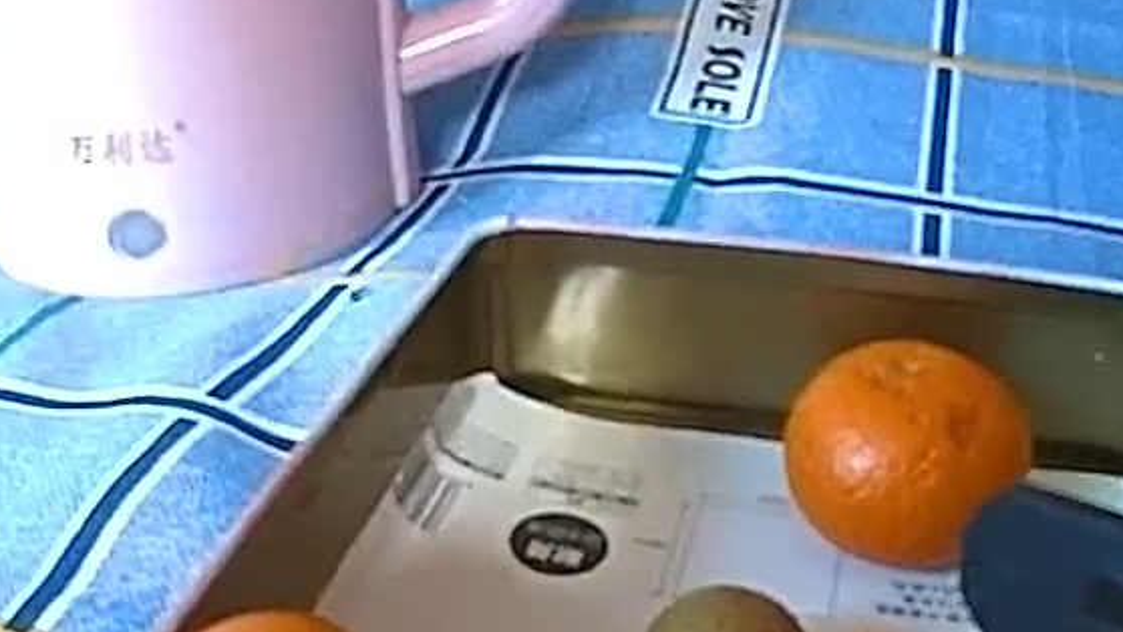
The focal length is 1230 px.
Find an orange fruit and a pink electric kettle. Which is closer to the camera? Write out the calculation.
Orange fruit: at (898, 435), depth: about 21.5 cm
Pink electric kettle: at (194, 55), depth: about 30.1 cm
Comparison: 21.5 < 30.1
Answer: orange fruit
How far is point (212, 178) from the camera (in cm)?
31.5
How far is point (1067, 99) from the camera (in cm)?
40.2
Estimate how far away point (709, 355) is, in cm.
26.5
